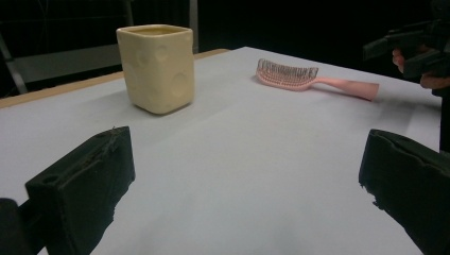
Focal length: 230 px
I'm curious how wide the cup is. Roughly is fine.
4 inches.

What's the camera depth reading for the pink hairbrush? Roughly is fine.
18 inches.

